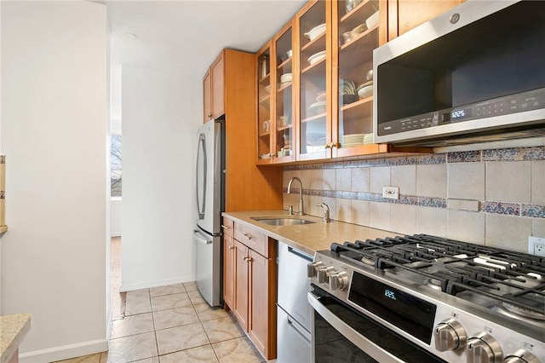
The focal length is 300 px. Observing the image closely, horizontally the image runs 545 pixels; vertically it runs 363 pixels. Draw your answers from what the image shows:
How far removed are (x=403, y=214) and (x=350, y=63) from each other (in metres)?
0.89

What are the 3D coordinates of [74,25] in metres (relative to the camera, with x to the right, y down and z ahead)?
(-1.35, -1.06, 2.07)

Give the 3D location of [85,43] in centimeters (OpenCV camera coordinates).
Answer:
(-129, -95, 209)

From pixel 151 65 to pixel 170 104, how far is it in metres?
0.46

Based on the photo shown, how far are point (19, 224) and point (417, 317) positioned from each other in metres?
2.33

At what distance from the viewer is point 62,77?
2.04 metres

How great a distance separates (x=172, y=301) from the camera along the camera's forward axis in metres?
2.98

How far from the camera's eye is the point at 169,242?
352 cm

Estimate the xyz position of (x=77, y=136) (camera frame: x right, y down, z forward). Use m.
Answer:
(-1.34, -0.31, 2.07)

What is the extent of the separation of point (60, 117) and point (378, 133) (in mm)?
2030

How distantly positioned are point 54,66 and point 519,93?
2511 mm

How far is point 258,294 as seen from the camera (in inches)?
77.4

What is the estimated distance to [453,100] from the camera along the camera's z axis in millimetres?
1062

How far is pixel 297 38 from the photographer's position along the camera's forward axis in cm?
215

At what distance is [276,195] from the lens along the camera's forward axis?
3.00m

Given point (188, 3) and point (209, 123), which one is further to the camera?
point (209, 123)

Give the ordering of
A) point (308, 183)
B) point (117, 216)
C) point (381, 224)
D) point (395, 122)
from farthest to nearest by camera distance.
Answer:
point (117, 216) > point (308, 183) > point (381, 224) > point (395, 122)

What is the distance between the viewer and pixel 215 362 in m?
1.97

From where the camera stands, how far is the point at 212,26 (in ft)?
7.89

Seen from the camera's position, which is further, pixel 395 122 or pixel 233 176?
pixel 233 176

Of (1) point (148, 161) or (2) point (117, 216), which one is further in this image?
(2) point (117, 216)

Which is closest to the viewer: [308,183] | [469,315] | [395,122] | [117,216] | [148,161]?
[469,315]

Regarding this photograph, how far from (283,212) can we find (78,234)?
1.58 m
